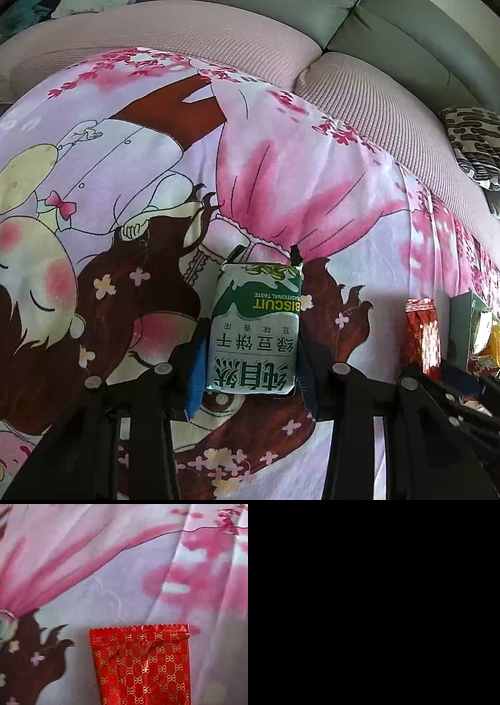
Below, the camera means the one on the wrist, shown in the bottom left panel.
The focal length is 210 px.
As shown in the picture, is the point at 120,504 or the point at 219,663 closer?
the point at 219,663

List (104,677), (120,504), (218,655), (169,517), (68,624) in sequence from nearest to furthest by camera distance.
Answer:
(104,677), (218,655), (68,624), (169,517), (120,504)

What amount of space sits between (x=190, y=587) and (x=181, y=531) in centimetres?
6.8

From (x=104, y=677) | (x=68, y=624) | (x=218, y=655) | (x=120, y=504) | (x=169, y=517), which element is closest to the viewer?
(x=104, y=677)

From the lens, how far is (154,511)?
217 mm

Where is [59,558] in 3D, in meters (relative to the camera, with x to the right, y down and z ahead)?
(-0.065, -0.049, 0.206)

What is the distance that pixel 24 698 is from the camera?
0.146 metres

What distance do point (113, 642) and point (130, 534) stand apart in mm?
125

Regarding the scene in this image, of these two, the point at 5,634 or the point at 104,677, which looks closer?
the point at 104,677

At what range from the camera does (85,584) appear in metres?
0.183

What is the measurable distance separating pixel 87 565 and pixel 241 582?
132 mm

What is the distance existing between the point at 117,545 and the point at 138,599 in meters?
0.065

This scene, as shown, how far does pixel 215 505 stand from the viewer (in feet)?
0.714

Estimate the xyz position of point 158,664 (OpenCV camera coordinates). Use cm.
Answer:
(1.9, 3.2, 11.2)

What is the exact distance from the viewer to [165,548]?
0.185m

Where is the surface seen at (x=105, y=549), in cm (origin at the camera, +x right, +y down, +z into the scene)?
(-1.8, -5.2, 19.8)

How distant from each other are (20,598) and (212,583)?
0.562 feet

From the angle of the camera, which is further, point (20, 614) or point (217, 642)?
point (20, 614)

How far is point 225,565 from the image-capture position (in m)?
0.166

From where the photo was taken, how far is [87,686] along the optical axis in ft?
0.459

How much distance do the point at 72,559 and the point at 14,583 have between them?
66 mm

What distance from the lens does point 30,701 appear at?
14.3 centimetres

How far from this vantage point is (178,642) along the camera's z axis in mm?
116
